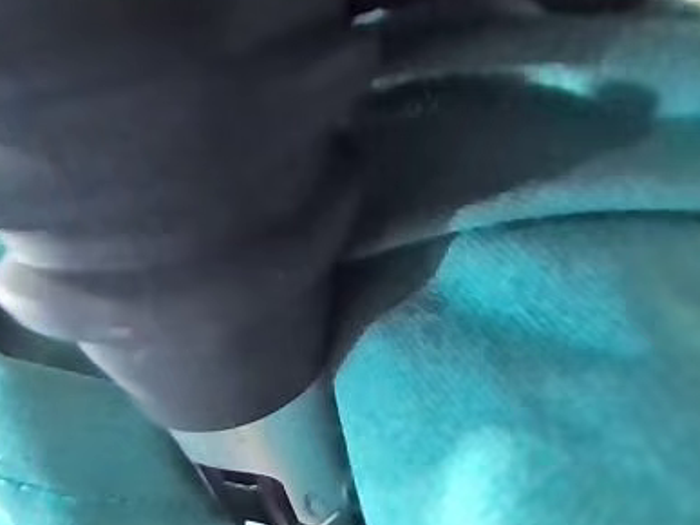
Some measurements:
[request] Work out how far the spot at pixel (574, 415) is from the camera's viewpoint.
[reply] 5.4 centimeters.
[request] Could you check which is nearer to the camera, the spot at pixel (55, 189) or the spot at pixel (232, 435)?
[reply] The spot at pixel (55, 189).
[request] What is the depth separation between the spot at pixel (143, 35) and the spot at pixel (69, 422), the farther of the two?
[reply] 3.4 centimeters.
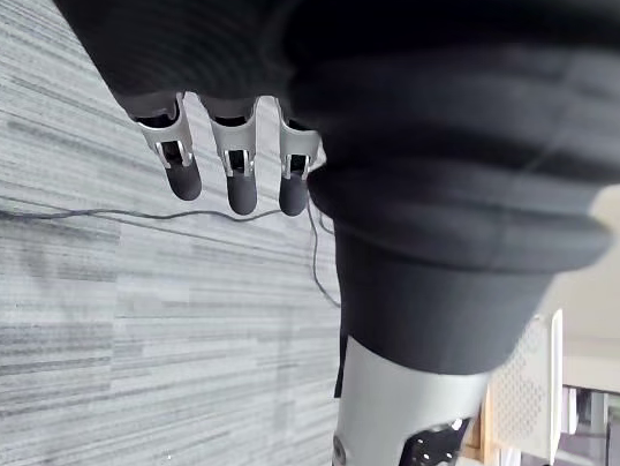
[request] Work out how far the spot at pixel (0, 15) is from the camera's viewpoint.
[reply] 50.0 centimeters.
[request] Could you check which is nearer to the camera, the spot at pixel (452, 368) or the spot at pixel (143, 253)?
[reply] The spot at pixel (452, 368).
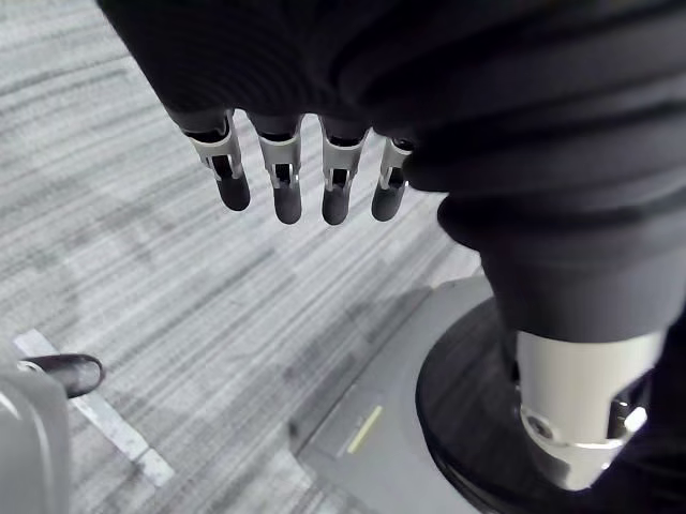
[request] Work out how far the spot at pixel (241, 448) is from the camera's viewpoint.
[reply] 56.7 centimeters.
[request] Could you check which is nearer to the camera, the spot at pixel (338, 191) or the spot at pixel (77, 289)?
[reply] The spot at pixel (338, 191).
